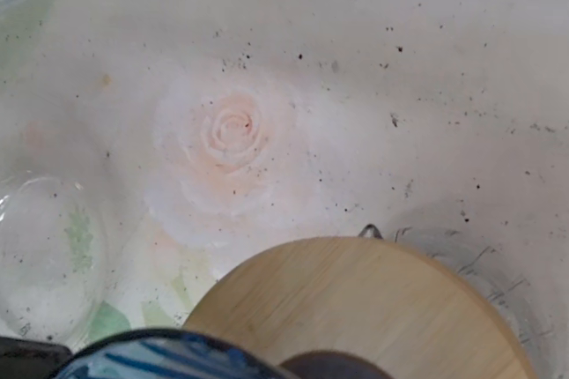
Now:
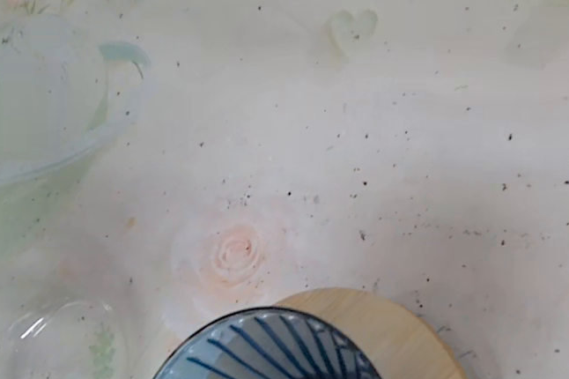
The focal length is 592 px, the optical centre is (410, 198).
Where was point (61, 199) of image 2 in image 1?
[22, 45]
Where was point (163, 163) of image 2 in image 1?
[142, 5]
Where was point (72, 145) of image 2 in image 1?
out of view
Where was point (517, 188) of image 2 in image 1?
out of view
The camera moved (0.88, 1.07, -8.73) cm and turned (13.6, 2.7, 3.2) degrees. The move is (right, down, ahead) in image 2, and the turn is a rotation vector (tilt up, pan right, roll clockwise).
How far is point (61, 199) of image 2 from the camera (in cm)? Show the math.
Same point in image 1: (22, 45)
Lens distortion: small, but non-square pixels can throw off triangulation
Estimated depth: about 43.5 cm
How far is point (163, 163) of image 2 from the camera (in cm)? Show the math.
Same point in image 1: (142, 5)
Lens distortion: small, but non-square pixels can throw off triangulation
Estimated depth: about 41.6 cm
